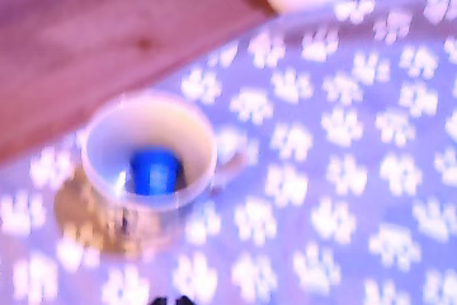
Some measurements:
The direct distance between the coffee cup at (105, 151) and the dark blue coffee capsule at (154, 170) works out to 3.3 cm.
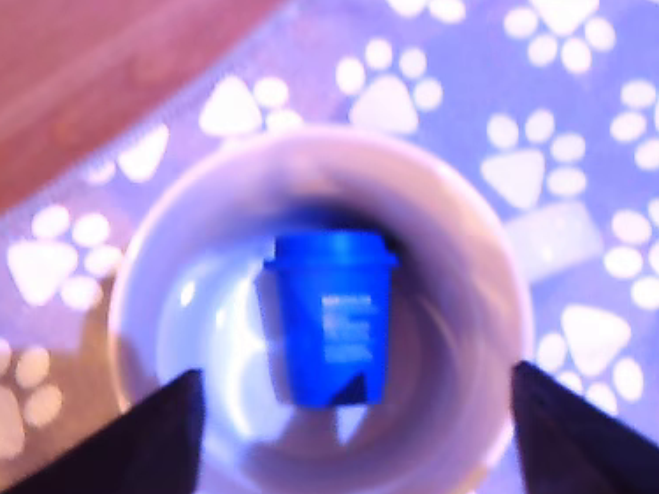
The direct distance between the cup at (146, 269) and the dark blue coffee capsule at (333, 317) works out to 5.4 cm.
